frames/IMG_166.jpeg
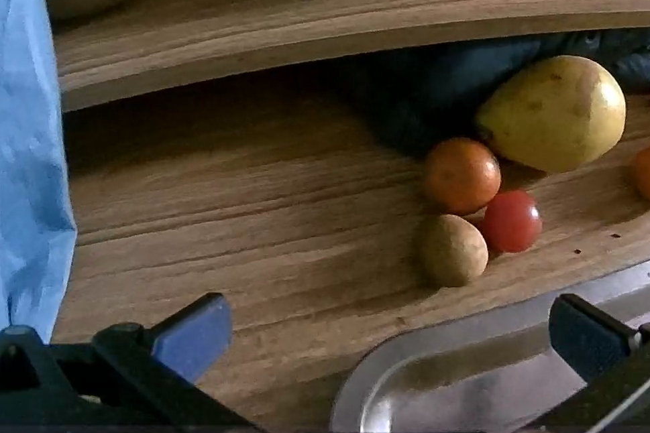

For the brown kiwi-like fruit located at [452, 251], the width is 0.028 meters.
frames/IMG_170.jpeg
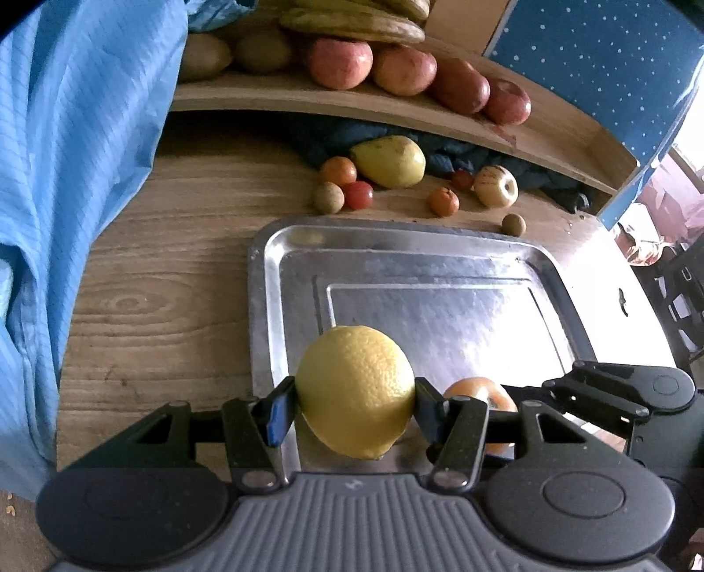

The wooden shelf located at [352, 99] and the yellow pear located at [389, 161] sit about 0.072 meters from each other.
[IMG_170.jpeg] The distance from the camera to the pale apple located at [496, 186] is 0.305 meters.
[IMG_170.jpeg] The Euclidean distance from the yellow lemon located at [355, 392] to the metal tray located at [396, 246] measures 0.161 meters.
